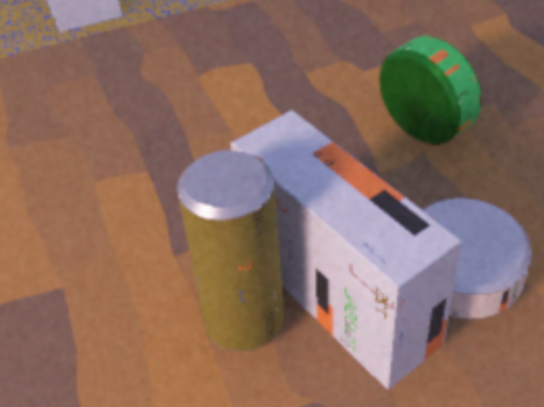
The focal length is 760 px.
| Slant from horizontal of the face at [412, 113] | 90 degrees |
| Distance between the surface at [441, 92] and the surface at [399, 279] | 22cm |
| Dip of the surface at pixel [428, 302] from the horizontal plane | 90 degrees |
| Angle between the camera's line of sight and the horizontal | 46 degrees |
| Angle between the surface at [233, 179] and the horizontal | 0 degrees |
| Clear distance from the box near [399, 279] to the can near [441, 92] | 13cm |
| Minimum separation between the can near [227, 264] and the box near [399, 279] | 1cm |
